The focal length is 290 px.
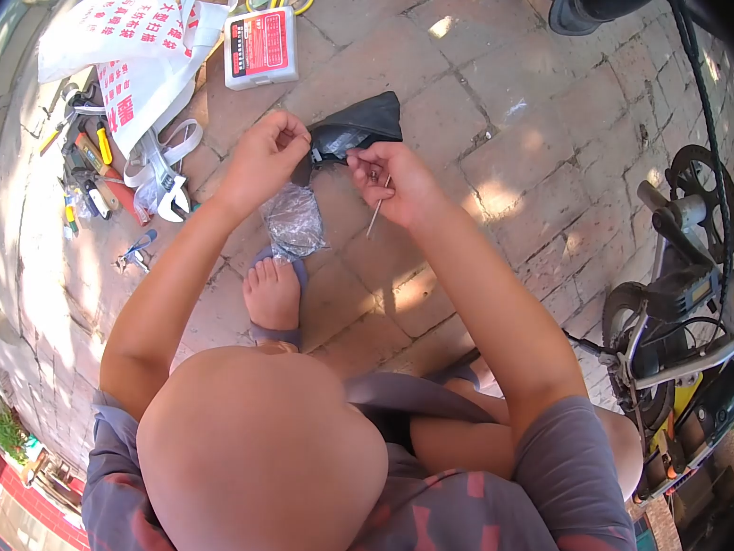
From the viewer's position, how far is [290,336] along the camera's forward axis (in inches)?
17.48

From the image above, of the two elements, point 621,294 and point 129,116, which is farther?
point 621,294

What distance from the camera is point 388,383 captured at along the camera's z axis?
1.205 feet

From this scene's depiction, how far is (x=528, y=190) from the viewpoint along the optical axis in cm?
43.7

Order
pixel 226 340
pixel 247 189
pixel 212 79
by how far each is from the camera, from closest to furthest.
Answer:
pixel 247 189, pixel 212 79, pixel 226 340

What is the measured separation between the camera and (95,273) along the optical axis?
444 millimetres

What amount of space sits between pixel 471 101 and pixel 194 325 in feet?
2.127

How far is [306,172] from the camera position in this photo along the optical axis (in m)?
0.340

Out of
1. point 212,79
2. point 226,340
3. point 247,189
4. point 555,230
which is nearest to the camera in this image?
point 247,189

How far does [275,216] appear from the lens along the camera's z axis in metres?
0.403

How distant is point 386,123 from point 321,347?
421mm

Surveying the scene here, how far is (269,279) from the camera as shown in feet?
1.420

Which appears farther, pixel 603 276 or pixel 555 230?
pixel 603 276

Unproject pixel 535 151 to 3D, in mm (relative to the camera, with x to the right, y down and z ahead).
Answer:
(294, -215, 407)

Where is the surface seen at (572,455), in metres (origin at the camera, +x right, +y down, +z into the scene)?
(0.164, 0.137, 0.150)

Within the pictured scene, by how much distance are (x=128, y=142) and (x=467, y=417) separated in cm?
63.4

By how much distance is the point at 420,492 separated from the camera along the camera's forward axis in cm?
17.0

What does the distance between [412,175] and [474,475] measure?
0.923 feet

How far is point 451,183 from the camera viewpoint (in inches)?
16.67

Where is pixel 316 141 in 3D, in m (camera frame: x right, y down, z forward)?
(-0.065, -0.180, 0.354)

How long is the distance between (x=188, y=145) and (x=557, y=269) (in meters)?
0.703

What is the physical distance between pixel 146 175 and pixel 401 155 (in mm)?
382

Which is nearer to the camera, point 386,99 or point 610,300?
point 386,99
